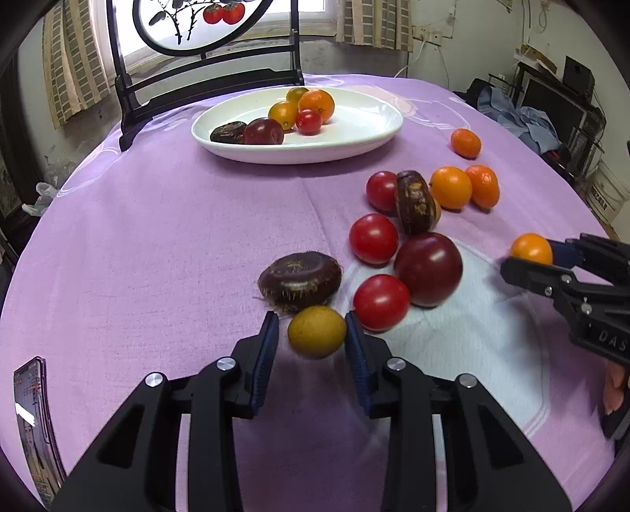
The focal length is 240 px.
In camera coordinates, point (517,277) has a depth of 11 centimeters.
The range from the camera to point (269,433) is 9 centimeters.
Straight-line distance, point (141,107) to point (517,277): 60 centimeters.
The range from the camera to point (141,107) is 32 centimeters.
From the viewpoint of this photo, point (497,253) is 15 centimeters away.
